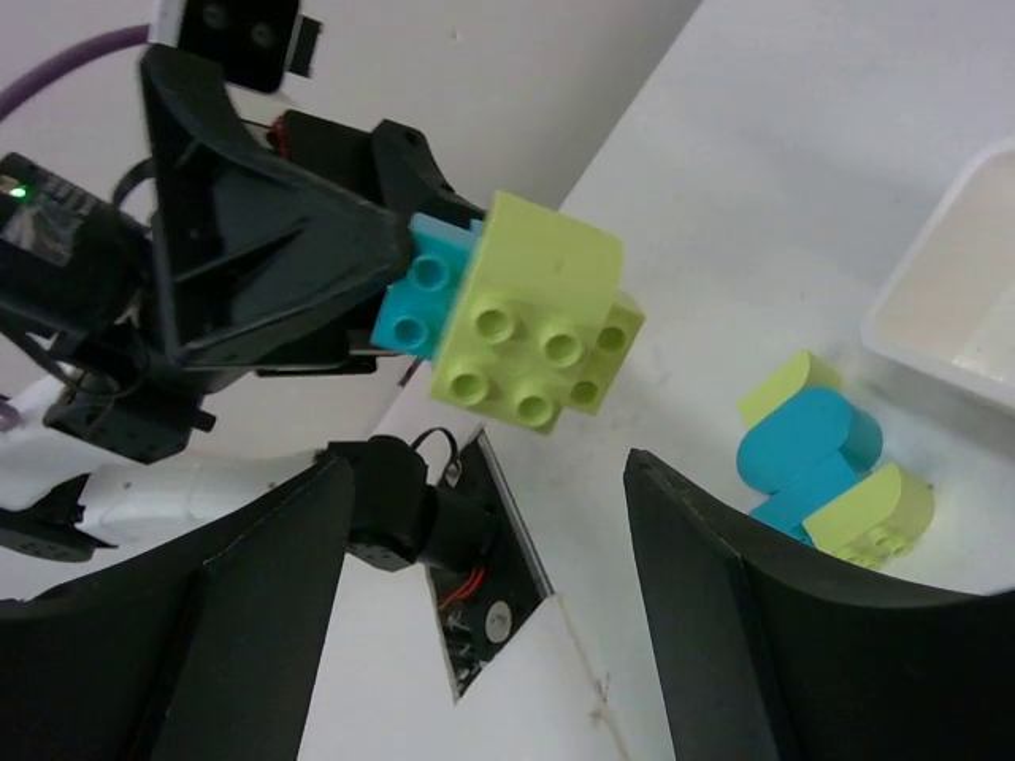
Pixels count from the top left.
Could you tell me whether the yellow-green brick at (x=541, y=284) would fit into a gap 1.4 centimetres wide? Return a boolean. False
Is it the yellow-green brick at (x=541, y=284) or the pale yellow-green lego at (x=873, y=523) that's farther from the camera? The pale yellow-green lego.
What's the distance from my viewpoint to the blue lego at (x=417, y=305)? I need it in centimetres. About 15.4 centimetres.
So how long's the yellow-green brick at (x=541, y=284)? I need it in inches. About 1.9 inches.
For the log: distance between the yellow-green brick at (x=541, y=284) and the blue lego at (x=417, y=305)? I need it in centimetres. About 3.4 centimetres.
